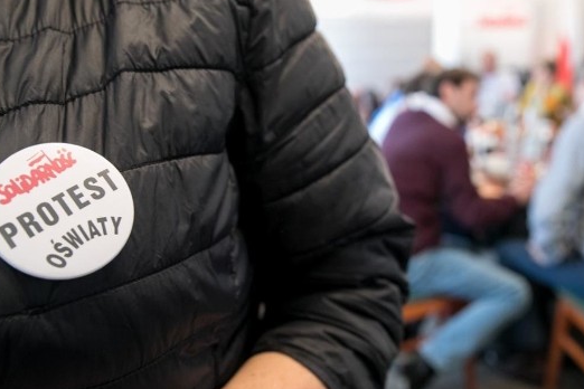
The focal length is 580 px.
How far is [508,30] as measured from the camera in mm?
6694

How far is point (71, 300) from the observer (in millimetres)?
386

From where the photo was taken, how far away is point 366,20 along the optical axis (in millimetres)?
5500

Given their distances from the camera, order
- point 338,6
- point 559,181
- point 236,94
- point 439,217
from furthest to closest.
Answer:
point 338,6 > point 439,217 > point 559,181 > point 236,94

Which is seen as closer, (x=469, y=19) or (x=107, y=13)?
(x=107, y=13)

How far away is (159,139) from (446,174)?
1890 millimetres

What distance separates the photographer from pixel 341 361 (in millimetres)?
529

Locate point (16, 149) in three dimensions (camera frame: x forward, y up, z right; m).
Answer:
(0.39, 0.03, -0.18)

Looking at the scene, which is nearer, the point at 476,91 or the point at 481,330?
the point at 481,330

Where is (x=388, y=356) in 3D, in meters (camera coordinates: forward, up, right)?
(0.56, -0.16, 0.09)

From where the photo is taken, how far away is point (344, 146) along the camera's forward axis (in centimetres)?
53

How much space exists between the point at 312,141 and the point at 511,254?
2.02 meters

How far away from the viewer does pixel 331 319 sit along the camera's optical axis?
1.77 ft

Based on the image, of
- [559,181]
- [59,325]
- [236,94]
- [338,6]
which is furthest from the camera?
[338,6]

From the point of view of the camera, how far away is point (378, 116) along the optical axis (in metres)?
3.05

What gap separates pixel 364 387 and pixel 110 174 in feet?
1.03

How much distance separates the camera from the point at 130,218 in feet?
1.31

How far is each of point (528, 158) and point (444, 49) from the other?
4.29 meters

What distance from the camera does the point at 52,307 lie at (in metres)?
0.38

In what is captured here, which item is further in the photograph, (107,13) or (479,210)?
(479,210)

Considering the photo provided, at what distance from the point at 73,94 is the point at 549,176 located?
76.5 inches

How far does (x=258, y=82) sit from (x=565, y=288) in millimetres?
1888

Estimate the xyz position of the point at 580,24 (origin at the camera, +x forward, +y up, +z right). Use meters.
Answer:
(6.28, 1.87, 3.15)
